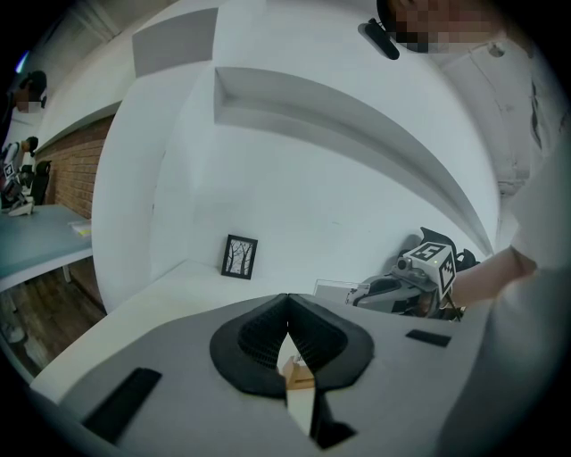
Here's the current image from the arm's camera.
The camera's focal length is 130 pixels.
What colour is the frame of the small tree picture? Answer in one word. Black
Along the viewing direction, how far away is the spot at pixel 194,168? 39.6 cm
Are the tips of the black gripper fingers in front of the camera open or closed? The gripper is closed, with its fingertips touching.
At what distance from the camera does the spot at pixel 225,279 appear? 43.1 cm
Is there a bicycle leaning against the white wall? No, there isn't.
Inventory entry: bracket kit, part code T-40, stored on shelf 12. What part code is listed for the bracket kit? The part code listed for the bracket kit is T-40.
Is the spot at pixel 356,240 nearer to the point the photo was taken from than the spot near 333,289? no
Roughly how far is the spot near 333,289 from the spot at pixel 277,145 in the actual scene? 50.6 cm
